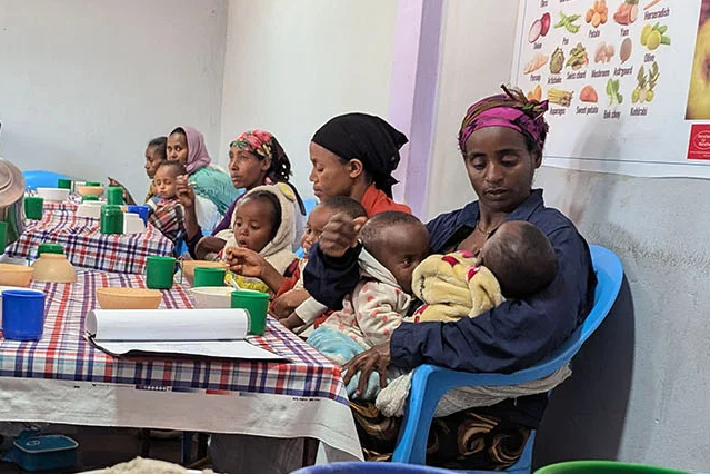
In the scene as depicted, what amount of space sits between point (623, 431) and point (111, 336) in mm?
1644

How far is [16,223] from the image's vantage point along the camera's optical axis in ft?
12.5

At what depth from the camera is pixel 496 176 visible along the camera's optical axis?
2860mm

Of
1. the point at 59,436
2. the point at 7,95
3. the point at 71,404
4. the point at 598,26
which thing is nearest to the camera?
the point at 71,404

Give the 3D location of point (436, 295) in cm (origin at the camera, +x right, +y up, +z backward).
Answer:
(21, -16, -264)

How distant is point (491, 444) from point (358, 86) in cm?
293

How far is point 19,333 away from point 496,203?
1.53 metres

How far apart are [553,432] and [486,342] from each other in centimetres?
95

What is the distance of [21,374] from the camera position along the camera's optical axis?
5.74 feet

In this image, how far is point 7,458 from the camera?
3.51 m

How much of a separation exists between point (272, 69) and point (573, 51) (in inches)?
162

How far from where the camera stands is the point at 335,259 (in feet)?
9.96

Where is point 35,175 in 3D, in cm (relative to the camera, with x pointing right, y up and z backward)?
(-265, 52, -767)

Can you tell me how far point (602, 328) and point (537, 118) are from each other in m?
0.66

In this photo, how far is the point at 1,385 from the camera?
1.75 m

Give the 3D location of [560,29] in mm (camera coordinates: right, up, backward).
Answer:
(640, 656, -3254)

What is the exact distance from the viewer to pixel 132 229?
4.27 m

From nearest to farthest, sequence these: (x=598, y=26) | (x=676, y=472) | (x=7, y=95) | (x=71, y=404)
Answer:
(x=676, y=472), (x=71, y=404), (x=598, y=26), (x=7, y=95)

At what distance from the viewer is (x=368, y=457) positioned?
249 cm

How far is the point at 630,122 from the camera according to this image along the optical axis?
2.85m

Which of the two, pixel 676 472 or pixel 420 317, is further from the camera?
pixel 420 317

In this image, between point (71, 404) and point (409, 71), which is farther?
point (409, 71)

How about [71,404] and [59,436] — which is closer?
[71,404]
